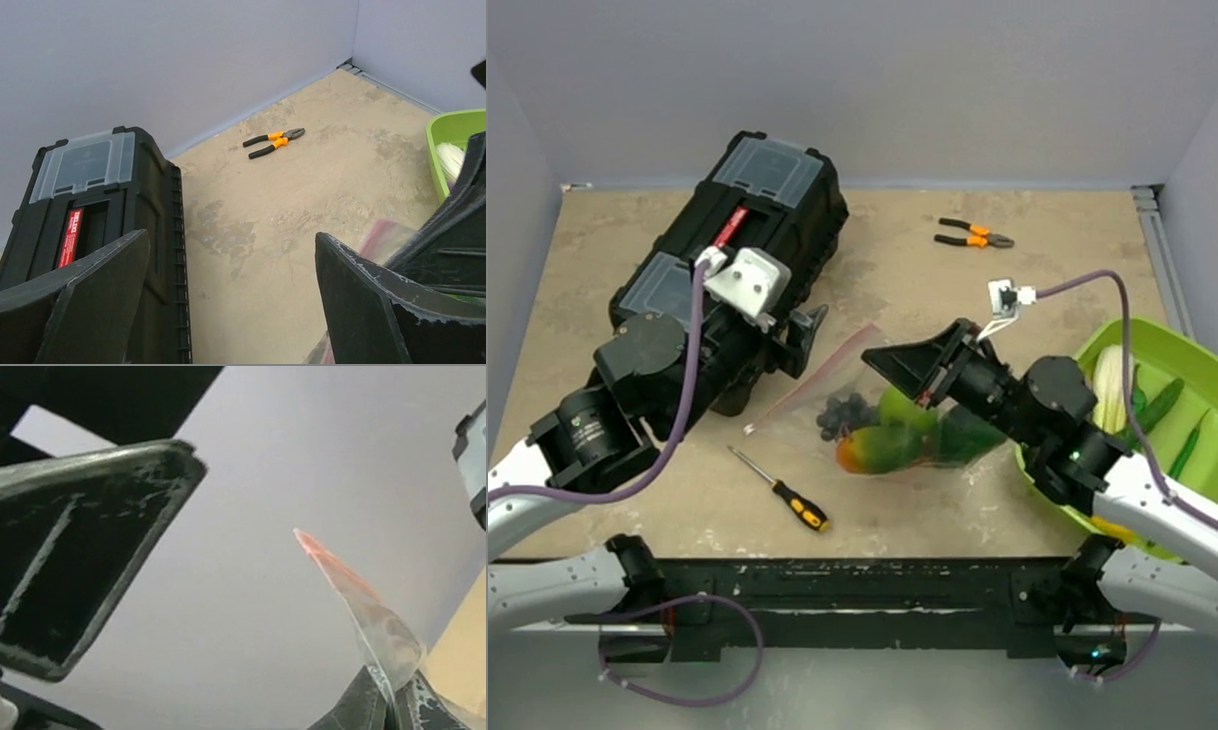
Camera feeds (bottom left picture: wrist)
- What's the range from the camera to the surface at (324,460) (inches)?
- approximately 28.9 inches
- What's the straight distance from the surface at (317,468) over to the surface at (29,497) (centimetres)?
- approximately 57.3 centimetres
